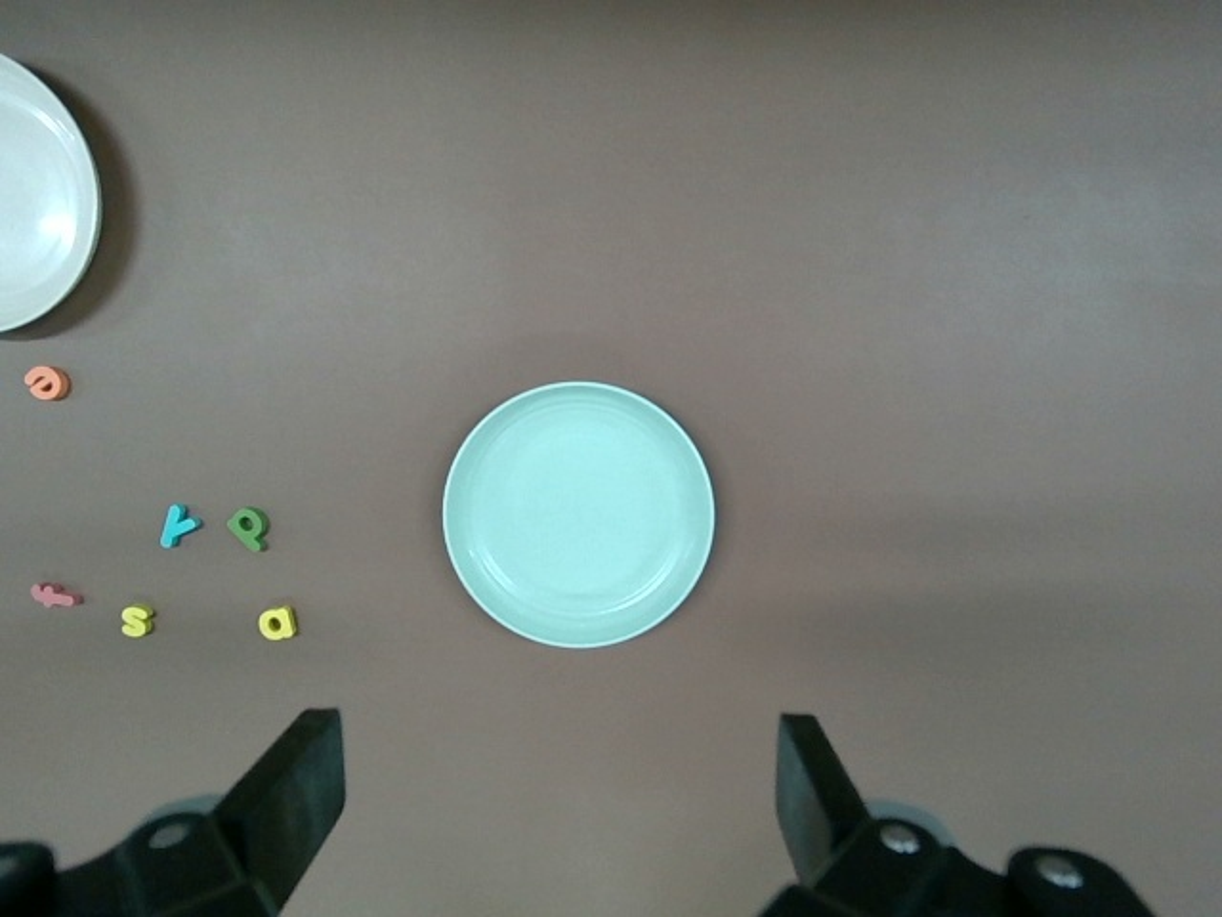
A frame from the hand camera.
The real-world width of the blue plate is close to 20 centimeters.
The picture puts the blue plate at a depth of 56 centimeters.
